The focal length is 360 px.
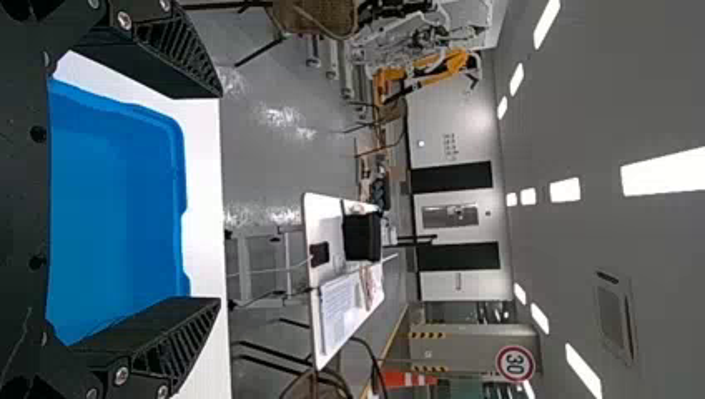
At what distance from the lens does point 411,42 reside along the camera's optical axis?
391.0 cm

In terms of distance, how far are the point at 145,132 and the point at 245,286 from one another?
1009 millimetres

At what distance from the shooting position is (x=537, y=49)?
515.1 cm

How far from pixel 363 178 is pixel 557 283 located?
11.039ft

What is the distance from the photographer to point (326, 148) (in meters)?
3.67

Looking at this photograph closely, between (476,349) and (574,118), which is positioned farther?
(476,349)

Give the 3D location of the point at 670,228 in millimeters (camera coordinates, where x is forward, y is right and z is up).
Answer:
(2570, 2288, -223)

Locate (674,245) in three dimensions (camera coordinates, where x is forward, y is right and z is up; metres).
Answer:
(2.543, 2.288, -0.339)

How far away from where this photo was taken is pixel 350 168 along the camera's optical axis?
433.5 centimetres

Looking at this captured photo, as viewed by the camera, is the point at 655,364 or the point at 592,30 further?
the point at 592,30

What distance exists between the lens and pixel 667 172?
98.55 inches

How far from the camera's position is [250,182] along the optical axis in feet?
7.49

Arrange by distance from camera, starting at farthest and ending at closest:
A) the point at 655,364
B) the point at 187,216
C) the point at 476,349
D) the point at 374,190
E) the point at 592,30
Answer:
the point at 476,349 > the point at 374,190 > the point at 592,30 > the point at 655,364 > the point at 187,216

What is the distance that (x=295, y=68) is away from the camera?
3072mm

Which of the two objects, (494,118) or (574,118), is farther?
(494,118)

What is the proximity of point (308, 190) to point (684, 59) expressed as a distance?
277.2 centimetres

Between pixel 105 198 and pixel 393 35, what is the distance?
14.281 ft

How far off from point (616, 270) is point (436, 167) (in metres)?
4.53

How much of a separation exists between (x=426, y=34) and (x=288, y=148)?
6.948ft

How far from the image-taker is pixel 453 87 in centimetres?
758.0

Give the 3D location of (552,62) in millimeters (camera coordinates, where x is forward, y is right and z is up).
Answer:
(4665, 2604, 1772)

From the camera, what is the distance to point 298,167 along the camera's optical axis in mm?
2980

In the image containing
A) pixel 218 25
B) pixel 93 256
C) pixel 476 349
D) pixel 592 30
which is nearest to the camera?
pixel 93 256
